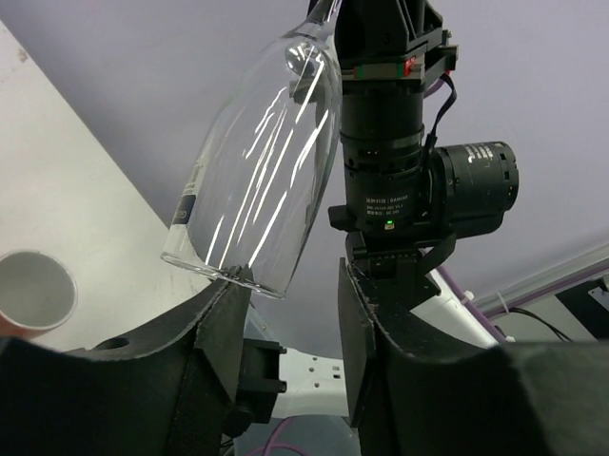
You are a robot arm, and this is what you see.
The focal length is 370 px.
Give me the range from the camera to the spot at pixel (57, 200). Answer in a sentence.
Looking through the camera, the spot at pixel (57, 200) is about 18.0 inches away.
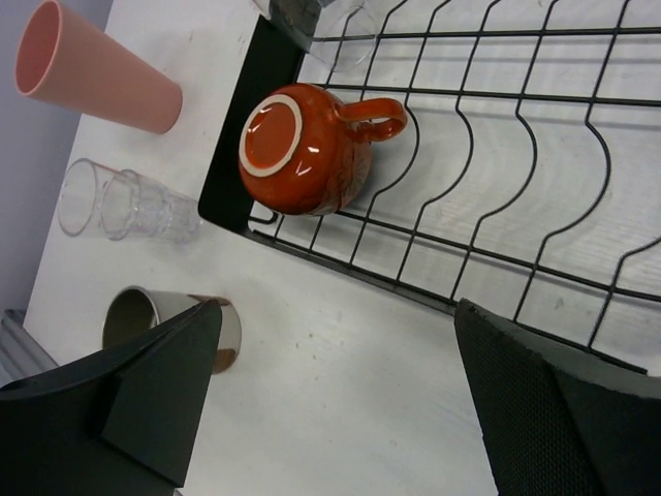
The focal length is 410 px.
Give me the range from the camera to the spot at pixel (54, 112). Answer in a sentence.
Looking through the camera, the spot at pixel (54, 112) is about 22.5 inches away.
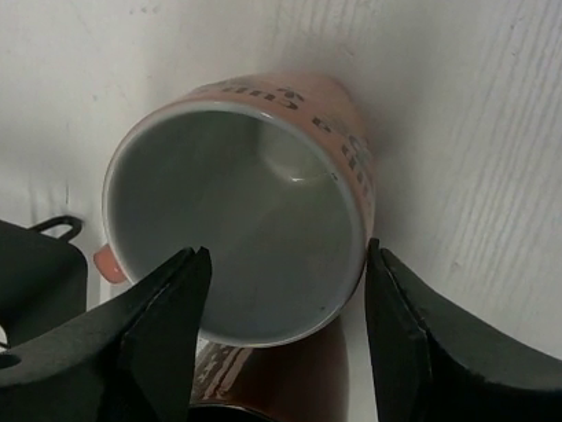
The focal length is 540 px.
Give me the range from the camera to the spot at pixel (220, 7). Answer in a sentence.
Looking through the camera, the spot at pixel (220, 7) is about 7.8 inches away.
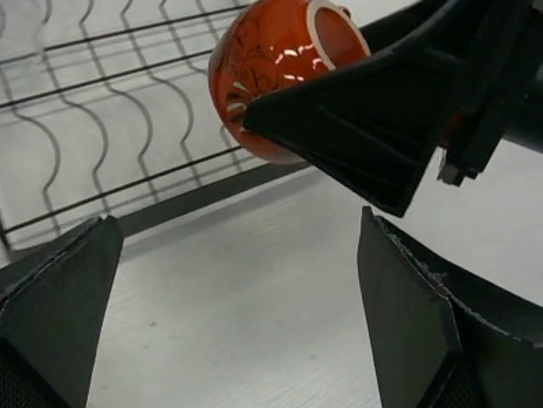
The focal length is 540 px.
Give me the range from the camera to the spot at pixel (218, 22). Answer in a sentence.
Looking through the camera, the spot at pixel (218, 22) is about 18.8 inches away.
